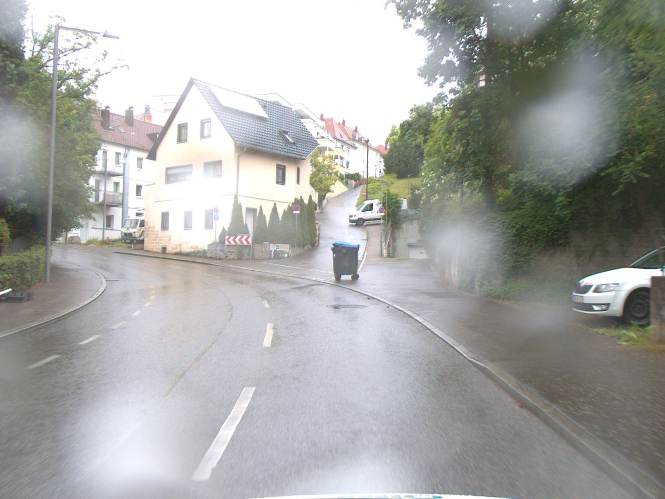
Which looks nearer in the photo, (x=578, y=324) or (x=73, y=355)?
(x=73, y=355)

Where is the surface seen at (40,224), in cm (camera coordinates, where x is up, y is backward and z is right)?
(89, -2546, -1092)

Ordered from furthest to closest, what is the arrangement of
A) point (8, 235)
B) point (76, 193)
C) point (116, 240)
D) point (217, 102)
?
point (116, 240) > point (217, 102) > point (76, 193) > point (8, 235)

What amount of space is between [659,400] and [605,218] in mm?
12632

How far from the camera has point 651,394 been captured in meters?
6.42

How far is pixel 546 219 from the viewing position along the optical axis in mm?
18329

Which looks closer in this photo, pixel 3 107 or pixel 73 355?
pixel 73 355

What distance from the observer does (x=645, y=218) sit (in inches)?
699

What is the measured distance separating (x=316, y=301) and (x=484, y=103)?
6.65 m

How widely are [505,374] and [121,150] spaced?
58.0 meters

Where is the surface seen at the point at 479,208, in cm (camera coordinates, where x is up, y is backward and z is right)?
(116, -1997, 442)

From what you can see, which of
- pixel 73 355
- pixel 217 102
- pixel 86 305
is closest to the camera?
pixel 73 355

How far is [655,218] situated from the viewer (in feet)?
58.1

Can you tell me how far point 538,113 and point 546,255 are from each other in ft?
12.2

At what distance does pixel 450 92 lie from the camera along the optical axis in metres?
18.2

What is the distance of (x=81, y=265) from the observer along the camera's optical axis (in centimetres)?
3254

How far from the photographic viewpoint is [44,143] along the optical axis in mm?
24304

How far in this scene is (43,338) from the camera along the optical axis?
11.5 metres

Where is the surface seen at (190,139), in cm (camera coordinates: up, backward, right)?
(736, -4763, -997)

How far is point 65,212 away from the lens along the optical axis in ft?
83.9

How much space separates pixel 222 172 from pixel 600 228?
31386 millimetres

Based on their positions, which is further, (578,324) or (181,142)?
(181,142)

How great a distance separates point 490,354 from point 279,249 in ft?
110
